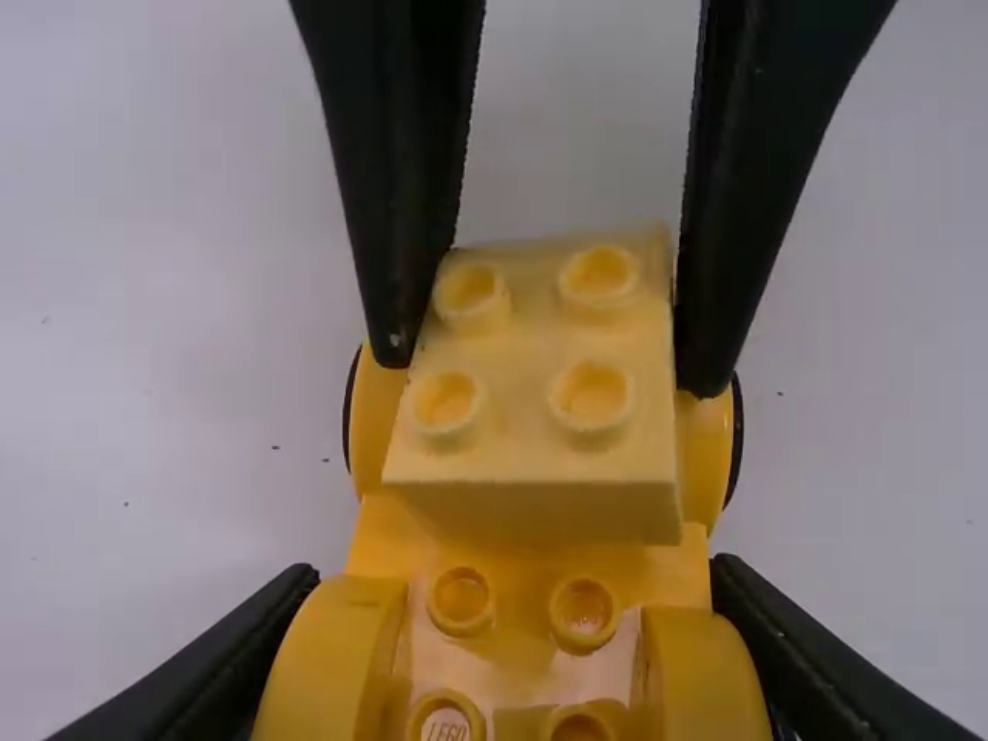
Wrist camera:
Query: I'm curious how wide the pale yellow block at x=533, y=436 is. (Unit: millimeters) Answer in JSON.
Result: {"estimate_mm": 31}
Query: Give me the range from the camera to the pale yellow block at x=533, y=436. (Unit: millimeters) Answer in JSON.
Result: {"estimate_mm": 68}
